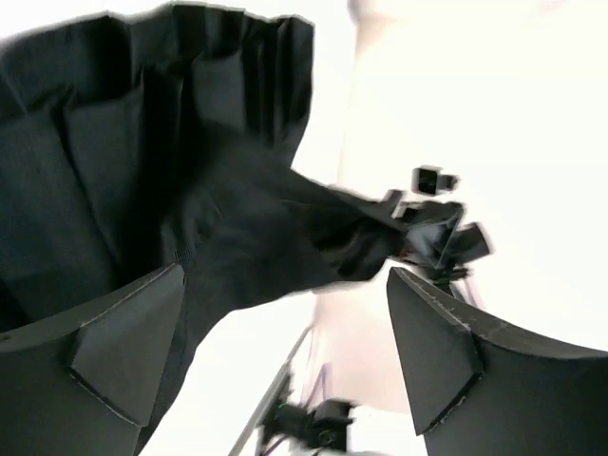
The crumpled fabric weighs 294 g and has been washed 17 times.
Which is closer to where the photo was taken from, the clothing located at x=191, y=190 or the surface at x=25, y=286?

surface at x=25, y=286

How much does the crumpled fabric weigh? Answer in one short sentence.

The crumpled fabric weighs 294 g.

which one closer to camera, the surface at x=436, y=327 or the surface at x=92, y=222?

surface at x=436, y=327

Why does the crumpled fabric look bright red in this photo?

The fabric is not bright red; it is black.

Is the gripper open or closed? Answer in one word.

Open

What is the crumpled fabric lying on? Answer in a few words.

A white surface

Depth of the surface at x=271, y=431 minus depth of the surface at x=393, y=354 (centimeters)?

-24.5

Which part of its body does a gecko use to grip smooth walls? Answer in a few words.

Its toe pads

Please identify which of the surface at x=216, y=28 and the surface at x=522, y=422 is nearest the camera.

surface at x=522, y=422

